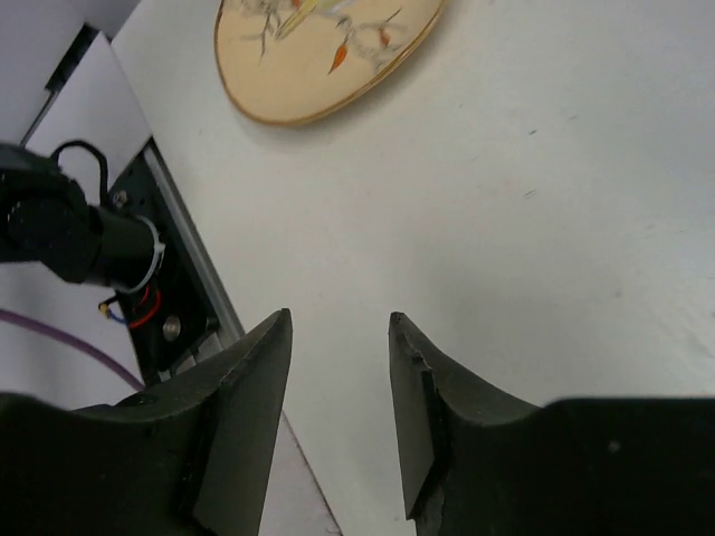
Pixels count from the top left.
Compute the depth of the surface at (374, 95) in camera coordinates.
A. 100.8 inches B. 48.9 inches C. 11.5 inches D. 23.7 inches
C
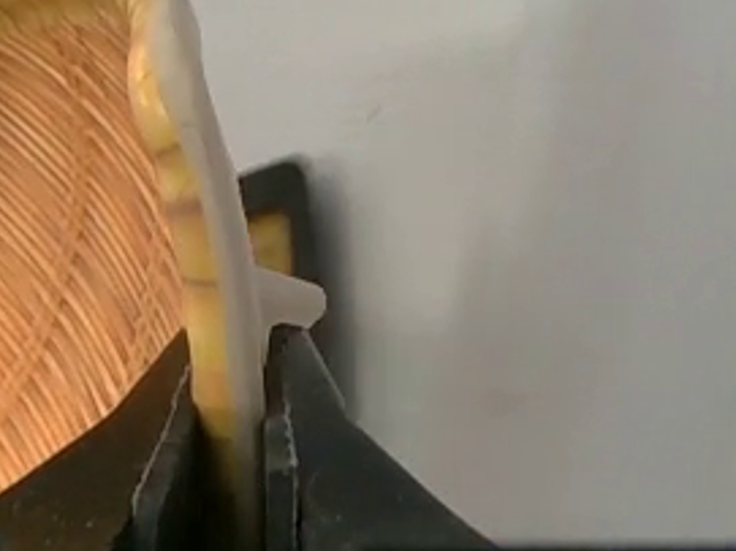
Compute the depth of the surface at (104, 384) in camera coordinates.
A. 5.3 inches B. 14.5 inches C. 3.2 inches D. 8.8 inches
D
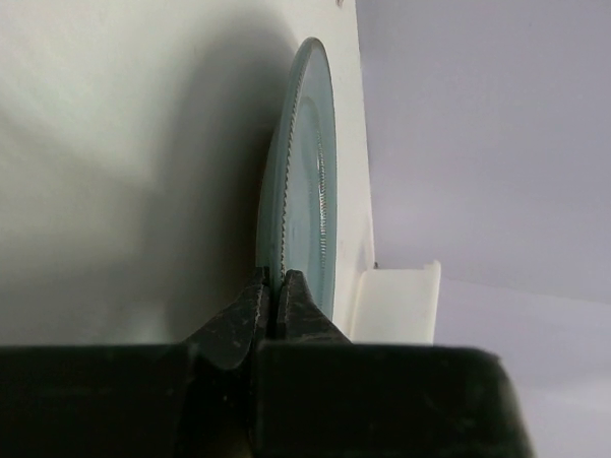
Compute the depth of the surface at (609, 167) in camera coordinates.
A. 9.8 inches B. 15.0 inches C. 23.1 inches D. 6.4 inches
C
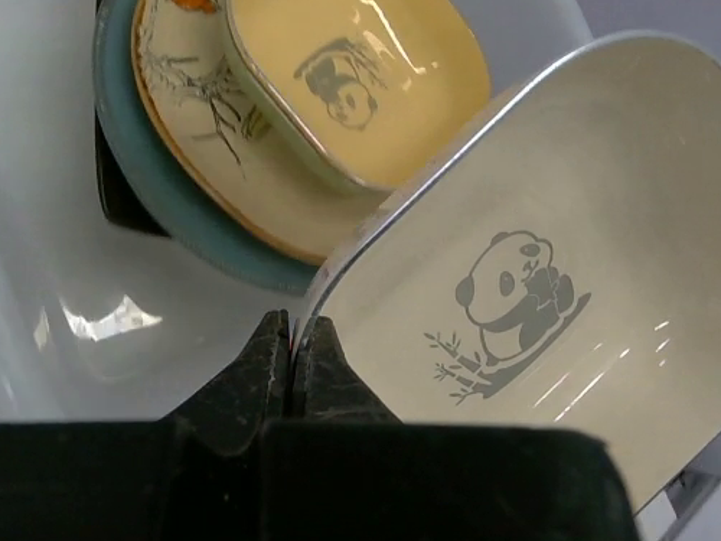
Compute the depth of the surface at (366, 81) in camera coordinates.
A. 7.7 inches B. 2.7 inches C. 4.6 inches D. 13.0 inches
D
